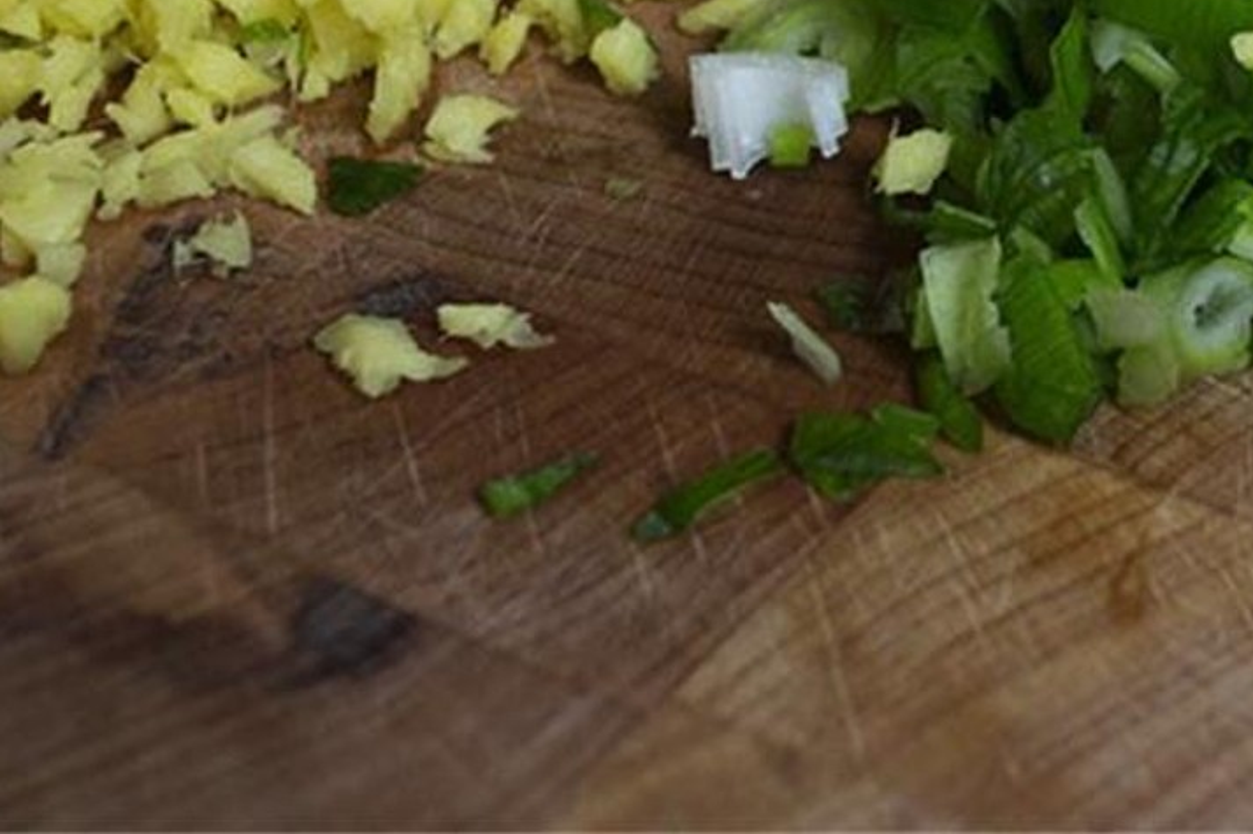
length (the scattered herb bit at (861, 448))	11 millimeters
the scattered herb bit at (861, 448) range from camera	328 millimeters
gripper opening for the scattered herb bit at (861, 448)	6 millimeters
